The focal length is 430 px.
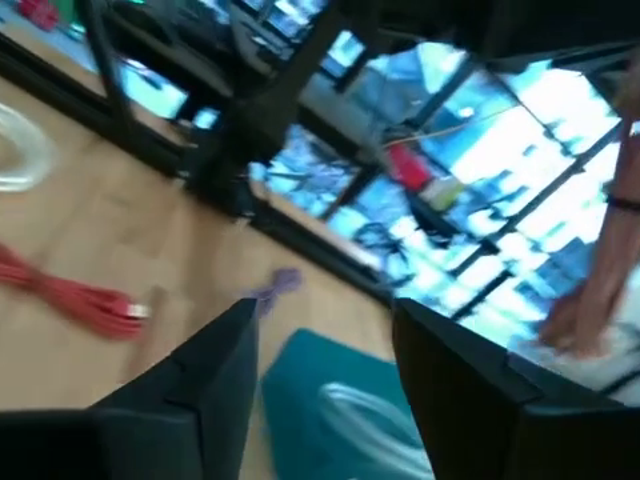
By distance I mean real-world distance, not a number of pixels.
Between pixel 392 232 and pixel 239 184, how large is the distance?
3245mm

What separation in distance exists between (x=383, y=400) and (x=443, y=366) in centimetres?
41.3

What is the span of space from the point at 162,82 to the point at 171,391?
2.890 feet

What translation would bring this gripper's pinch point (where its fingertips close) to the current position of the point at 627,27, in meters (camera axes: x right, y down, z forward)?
(0.115, -0.101, 0.065)

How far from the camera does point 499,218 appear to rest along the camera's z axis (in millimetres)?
4077

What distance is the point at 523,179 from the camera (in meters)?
3.92

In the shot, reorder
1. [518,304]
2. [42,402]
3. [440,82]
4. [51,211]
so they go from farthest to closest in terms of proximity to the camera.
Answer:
1. [518,304]
2. [440,82]
3. [51,211]
4. [42,402]

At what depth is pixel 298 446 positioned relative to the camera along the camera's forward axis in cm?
33.7

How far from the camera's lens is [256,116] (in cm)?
55.3

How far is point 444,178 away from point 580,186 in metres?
2.32

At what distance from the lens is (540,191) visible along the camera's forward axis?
3.99 meters

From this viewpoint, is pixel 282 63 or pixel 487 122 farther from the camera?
pixel 487 122

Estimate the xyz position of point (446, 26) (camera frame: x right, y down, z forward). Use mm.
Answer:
(58, -99, 204)

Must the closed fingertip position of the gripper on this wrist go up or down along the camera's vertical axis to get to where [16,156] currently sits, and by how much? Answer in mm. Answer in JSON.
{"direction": "up", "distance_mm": 102}

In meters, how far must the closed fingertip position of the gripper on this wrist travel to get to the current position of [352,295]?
0.61

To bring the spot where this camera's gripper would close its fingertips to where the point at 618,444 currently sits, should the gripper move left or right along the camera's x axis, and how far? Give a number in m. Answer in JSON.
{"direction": "right", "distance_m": 0.026}

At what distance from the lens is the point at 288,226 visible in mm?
708

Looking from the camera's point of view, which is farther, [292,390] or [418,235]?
[418,235]

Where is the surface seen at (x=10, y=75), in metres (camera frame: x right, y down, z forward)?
(-0.373, -0.198, 0.492)

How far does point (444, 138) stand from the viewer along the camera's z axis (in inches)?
144.88

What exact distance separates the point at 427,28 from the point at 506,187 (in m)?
4.08

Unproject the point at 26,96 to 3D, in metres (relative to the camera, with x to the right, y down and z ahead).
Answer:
(-0.355, -0.173, 0.495)

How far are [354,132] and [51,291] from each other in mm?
858

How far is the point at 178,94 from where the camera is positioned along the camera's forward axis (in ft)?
2.75

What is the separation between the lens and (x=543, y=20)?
7.22 inches

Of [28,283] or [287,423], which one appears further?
[287,423]

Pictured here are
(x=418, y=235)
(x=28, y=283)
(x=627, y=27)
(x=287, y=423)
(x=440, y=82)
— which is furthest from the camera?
(x=418, y=235)
